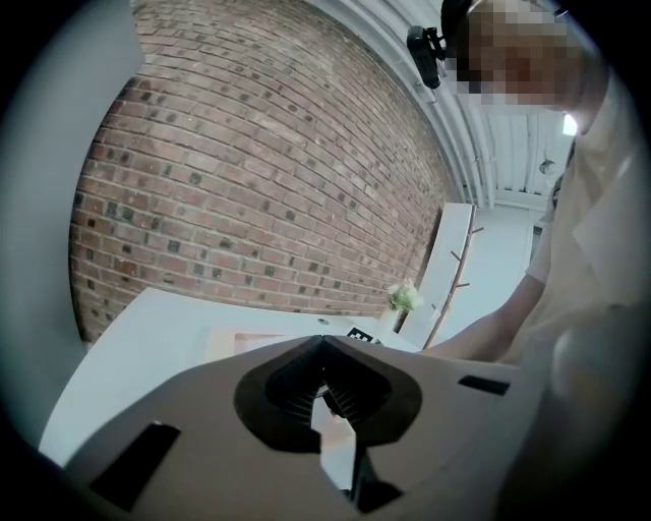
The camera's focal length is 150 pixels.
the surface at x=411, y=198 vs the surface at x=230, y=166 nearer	The surface at x=230, y=166
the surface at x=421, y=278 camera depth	141.6 cm
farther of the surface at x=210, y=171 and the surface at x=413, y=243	The surface at x=413, y=243
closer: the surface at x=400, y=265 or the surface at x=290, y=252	The surface at x=290, y=252
